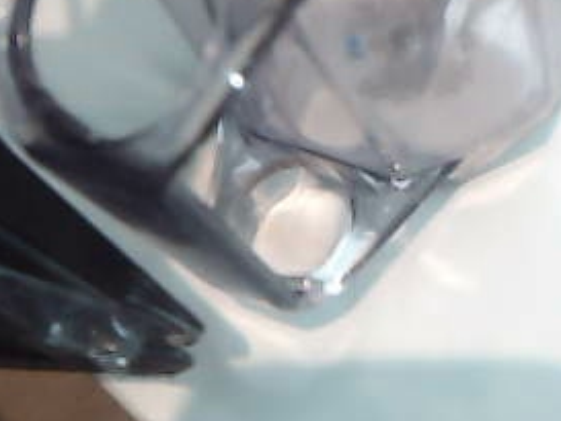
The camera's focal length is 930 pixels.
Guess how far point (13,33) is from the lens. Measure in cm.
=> 20.5cm.
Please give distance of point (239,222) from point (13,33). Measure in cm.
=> 6.9cm.
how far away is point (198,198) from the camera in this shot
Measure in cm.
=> 18.3cm.
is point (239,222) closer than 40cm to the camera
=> Yes.
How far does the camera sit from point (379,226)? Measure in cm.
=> 17.4cm.
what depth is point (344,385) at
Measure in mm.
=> 165mm.
